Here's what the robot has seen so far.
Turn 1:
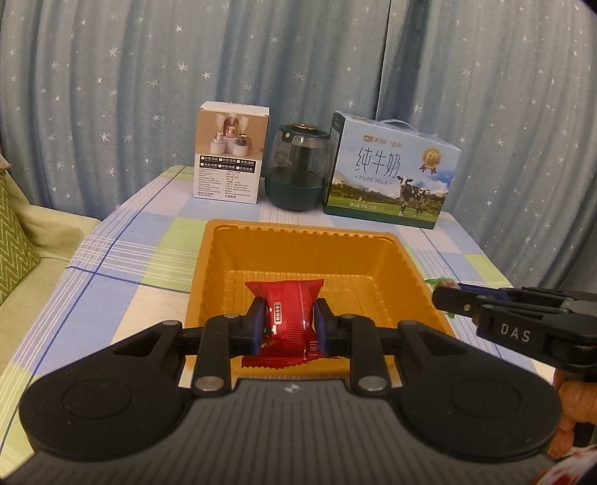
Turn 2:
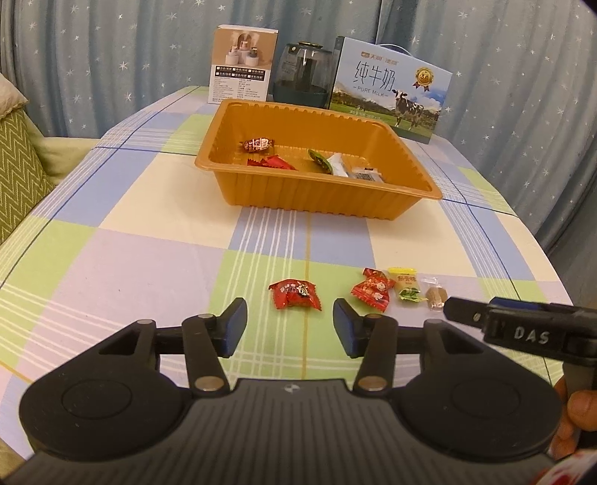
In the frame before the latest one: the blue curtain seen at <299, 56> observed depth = 25.5 in.
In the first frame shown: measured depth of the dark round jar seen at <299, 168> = 20.4 in.
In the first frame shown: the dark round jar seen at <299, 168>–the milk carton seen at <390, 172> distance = 7.5 in.
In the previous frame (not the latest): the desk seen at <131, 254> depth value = 14.5 in.
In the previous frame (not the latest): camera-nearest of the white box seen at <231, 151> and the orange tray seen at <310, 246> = The orange tray.
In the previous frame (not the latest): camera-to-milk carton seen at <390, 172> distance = 21.2 in.
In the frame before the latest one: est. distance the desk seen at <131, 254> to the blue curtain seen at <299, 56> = 25.4 in.
